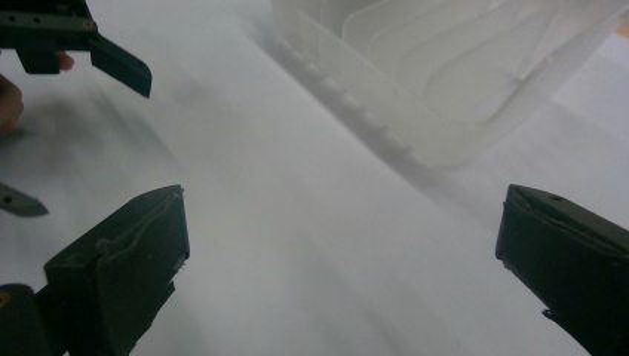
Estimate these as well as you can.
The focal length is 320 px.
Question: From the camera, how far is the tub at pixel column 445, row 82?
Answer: 276 mm.

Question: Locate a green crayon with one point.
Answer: Green crayon not visible.

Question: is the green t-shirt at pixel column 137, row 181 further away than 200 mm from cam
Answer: Not in the image.

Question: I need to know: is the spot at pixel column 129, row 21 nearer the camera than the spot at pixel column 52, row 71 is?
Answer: No.

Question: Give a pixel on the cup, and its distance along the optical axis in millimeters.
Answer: Cup not visible.

